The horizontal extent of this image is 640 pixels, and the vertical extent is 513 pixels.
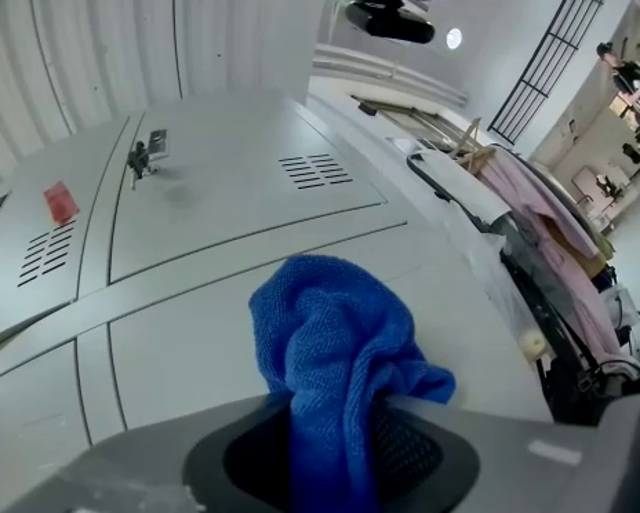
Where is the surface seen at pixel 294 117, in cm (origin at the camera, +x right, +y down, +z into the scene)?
(-4.5, -25.1, 34.4)

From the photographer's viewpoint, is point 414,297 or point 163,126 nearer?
point 414,297

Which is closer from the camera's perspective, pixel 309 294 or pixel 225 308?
pixel 309 294

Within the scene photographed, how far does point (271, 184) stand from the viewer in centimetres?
19.9

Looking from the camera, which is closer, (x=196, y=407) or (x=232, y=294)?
(x=196, y=407)

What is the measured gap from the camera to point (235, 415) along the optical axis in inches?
2.44

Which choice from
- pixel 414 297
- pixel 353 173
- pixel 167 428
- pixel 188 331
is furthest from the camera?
pixel 353 173

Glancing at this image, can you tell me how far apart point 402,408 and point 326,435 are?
0.110 feet

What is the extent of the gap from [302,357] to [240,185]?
172mm

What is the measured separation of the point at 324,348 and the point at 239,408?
4.4 cm

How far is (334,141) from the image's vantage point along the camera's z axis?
0.297 meters

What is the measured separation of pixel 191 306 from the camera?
111 millimetres

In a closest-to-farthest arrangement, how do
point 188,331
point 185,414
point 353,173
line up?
point 185,414 → point 188,331 → point 353,173

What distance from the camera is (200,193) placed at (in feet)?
0.572

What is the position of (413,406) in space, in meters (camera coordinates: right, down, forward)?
(0.039, 0.060, 0.068)

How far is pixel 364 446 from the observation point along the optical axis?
0.067 meters

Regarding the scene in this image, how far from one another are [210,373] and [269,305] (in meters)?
0.054

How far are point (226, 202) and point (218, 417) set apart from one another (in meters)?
0.162

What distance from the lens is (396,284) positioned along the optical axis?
150 millimetres

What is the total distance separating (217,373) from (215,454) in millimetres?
59

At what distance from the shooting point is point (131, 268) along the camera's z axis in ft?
0.383

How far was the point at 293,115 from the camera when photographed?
1.160 feet

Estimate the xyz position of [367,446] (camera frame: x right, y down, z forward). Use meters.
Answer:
(0.021, 0.083, 0.068)
